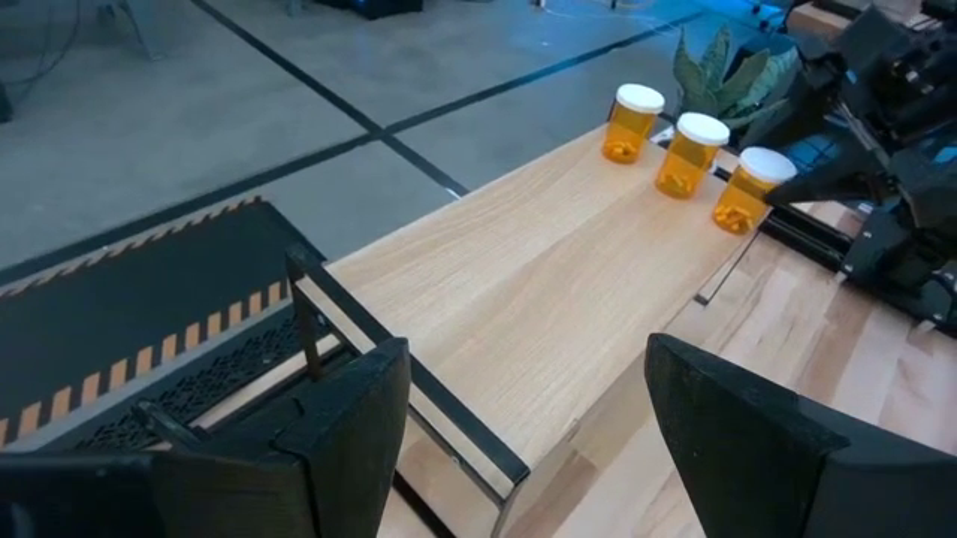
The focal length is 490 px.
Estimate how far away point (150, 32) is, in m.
2.525
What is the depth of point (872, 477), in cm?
5.1
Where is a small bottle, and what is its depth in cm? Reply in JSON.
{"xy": [703, 135], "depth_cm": 41.9}
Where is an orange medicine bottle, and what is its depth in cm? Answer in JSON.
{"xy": [766, 169], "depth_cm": 40.0}
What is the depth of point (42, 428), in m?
1.161
